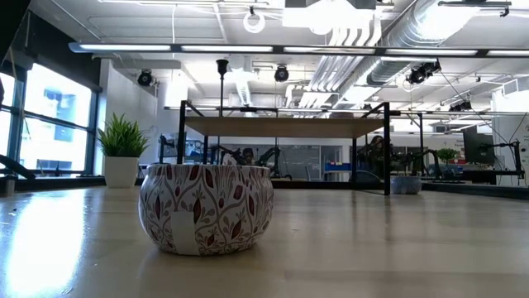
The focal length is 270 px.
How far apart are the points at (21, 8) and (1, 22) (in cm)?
3.4
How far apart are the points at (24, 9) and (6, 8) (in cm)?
2.3
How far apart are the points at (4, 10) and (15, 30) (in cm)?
2.7
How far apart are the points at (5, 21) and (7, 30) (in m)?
0.011
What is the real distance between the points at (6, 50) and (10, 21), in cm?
4.2
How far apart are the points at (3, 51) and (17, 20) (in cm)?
4.9
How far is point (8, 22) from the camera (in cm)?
37.8
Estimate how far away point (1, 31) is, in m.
0.374
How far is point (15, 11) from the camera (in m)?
0.380
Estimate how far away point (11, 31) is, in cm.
38.6
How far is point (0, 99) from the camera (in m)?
0.392
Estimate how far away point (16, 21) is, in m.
0.385
